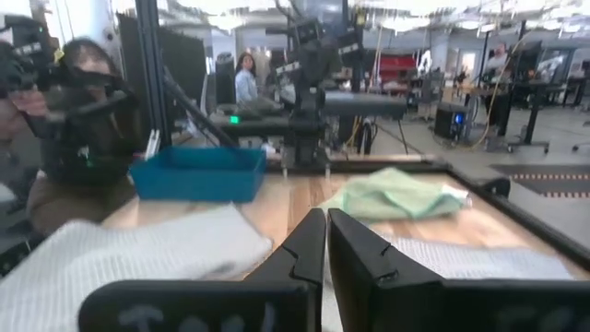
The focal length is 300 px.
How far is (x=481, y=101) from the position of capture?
4376 mm

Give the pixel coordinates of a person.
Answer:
(75, 121)

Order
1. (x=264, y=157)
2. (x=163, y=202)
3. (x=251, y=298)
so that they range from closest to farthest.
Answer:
(x=251, y=298) → (x=163, y=202) → (x=264, y=157)

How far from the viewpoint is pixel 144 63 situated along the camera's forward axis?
2.296 ft

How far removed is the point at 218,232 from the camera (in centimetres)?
47.4

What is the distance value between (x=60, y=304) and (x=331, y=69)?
0.518m

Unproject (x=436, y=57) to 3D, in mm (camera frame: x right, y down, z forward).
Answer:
(1987, -1558, 4188)

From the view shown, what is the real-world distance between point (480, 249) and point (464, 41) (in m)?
4.622

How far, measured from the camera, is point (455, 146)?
4.298 m

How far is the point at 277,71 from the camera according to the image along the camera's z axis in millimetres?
566

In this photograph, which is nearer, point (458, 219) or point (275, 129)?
point (458, 219)

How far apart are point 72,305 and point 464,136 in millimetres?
4888

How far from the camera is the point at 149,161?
65.3 cm

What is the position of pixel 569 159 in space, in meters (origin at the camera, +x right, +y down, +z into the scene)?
(3.456, -0.112, 3.732)

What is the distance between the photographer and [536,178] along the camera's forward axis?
314.1cm

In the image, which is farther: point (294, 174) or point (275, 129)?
point (275, 129)

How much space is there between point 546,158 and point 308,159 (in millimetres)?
4394

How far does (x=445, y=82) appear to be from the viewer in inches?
168.15
